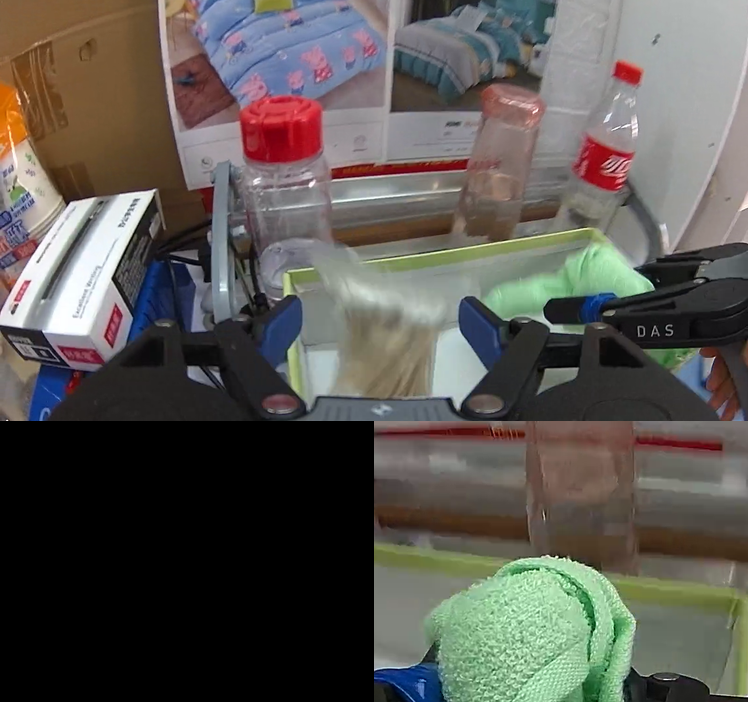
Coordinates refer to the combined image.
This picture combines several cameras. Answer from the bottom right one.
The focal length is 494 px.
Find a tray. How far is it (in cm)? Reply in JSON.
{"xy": [742, 631], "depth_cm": 17.6}
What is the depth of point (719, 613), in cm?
20.0
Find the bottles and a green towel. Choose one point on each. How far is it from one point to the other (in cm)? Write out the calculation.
Bottles: pixel (577, 432), depth ≈ 22.1 cm
Green towel: pixel (537, 670), depth ≈ 10.2 cm
Difference in the image plane ≈ 7.8 cm
Depth difference = 22.1 − 10.2 = 11.9 cm
Total distance = √(difference in the image plane² + depth difference²) = √(7.8² + 11.9²) = 14.2 cm
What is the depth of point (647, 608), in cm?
21.4
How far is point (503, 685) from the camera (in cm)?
10.1
